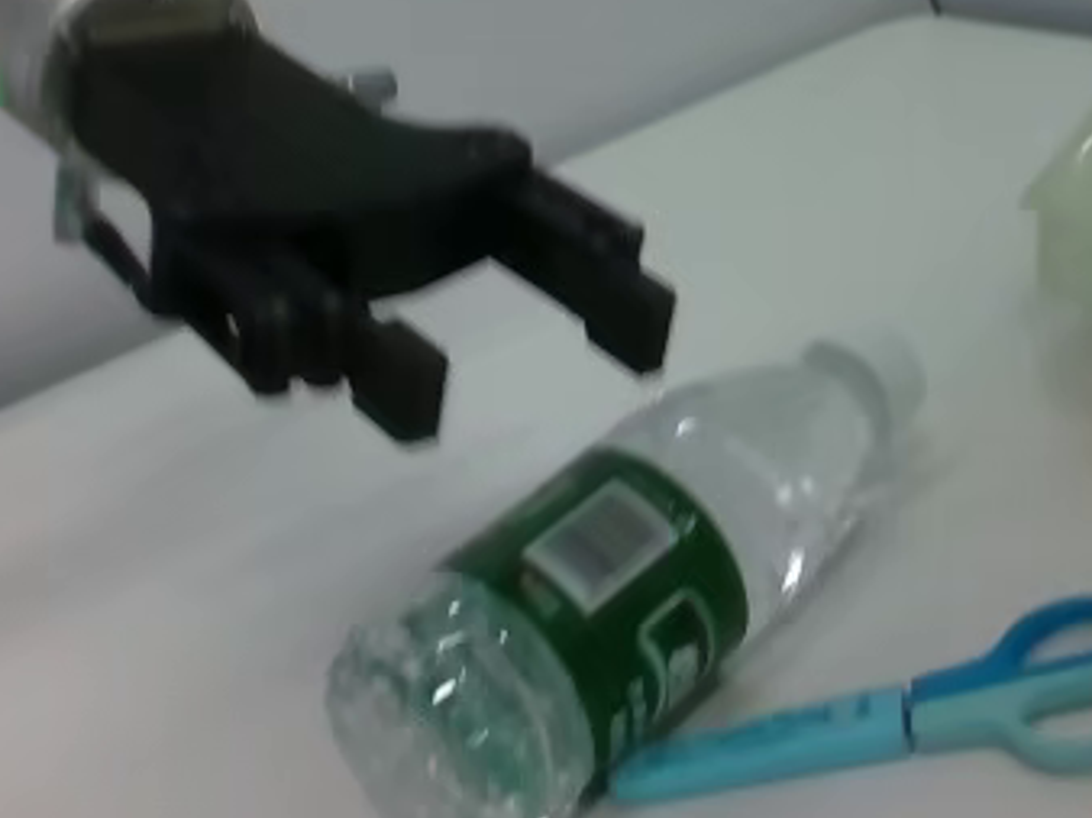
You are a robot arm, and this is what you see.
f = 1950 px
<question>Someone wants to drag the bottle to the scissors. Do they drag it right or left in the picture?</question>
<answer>right</answer>
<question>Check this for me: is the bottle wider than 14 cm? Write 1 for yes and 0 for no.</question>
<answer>0</answer>
